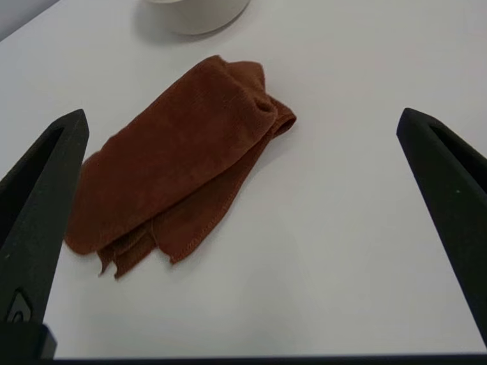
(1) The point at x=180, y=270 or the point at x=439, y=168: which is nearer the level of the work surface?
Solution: point at x=180, y=270
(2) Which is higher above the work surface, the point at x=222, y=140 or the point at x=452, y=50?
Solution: point at x=222, y=140
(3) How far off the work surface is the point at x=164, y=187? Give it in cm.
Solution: 3.4
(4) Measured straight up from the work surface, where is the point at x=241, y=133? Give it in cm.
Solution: 3.5
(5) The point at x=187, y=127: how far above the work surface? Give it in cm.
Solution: 3.6
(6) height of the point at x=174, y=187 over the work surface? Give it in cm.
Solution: 3.1
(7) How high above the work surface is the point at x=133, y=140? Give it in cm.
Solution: 3.8
